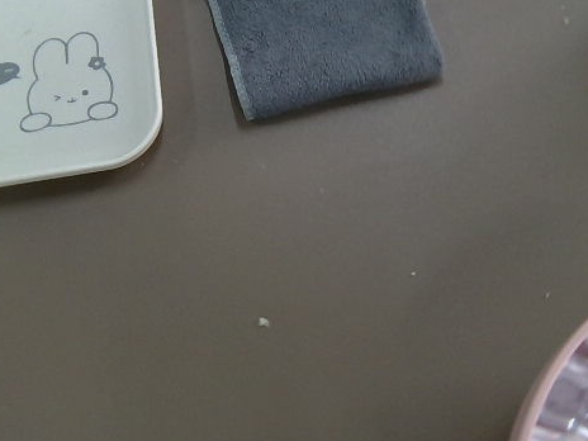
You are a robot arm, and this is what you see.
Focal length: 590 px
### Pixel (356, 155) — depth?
Looks like 33.7 centimetres.

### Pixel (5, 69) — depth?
Looks like 36.2 centimetres.

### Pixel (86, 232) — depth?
Looks like 33.3 centimetres.

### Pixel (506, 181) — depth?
Looks like 32.8 centimetres.

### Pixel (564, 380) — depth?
Looks like 23.3 centimetres.

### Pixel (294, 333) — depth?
Looks like 31.3 centimetres.

